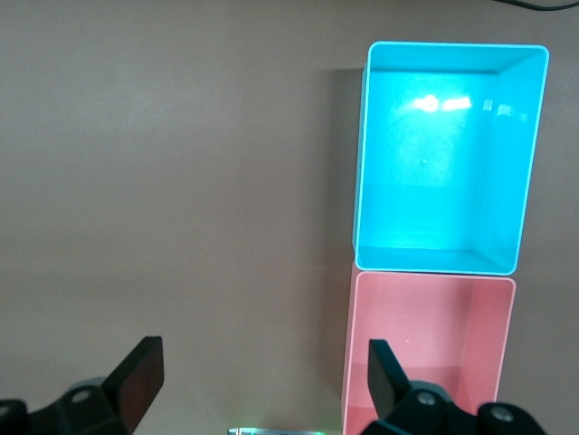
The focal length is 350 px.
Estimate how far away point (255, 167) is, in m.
0.60
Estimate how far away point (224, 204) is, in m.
0.61
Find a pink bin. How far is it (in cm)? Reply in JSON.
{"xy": [443, 323], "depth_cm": 63.6}
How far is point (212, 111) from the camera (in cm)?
58.5
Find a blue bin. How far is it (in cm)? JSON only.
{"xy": [449, 118], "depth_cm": 57.6}
